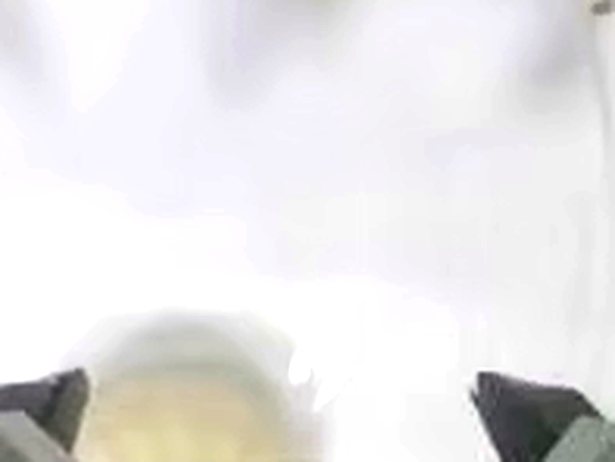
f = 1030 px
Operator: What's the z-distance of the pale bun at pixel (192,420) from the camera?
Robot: 31.9 cm
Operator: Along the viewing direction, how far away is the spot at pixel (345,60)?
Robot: 32.1 cm
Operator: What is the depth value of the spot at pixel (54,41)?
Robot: 30.3 cm
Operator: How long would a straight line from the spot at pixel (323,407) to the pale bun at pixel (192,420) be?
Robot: 4.3 cm
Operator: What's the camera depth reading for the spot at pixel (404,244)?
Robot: 33.1 cm
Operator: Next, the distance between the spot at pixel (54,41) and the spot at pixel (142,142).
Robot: 4.0 cm
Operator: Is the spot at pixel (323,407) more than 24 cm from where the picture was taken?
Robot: Yes
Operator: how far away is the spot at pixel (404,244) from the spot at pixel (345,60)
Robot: 6.2 cm
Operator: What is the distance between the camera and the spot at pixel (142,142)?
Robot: 31.2 cm
